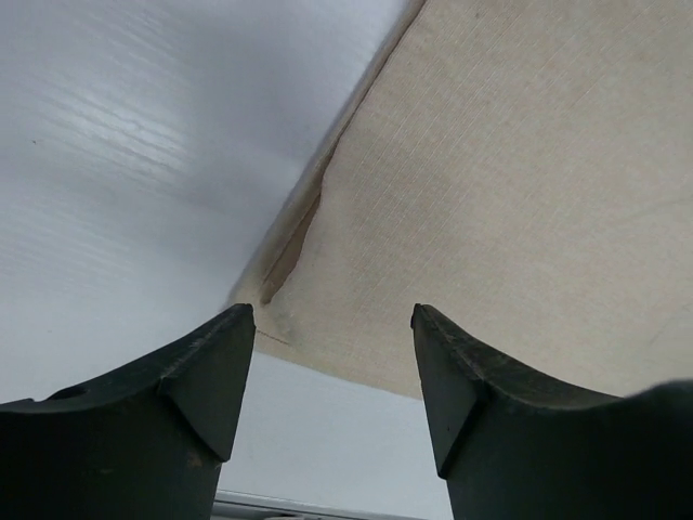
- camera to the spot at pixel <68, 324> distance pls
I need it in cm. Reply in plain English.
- 19.0 cm.
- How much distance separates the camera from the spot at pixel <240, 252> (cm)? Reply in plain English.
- 19.0 cm.
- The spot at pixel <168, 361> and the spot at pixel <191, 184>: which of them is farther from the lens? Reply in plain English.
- The more distant is the spot at pixel <191, 184>.
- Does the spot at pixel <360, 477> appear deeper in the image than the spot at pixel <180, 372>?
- yes
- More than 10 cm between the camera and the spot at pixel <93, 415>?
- no
